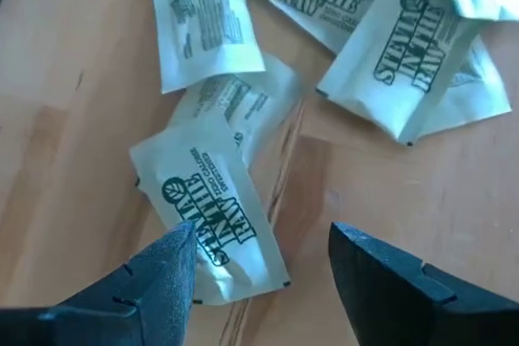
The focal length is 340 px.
If a sideways scanning beam hits the sweetener packet located at (x=395, y=65) after the top packet located at (x=484, y=2), is it travelling toward the right or left? Answer: Left.
After img = np.fliplr(img), which side of the sweetener packet located at (x=395, y=65) is the top packet located at (x=484, y=2) on, right or left? Answer: Left.
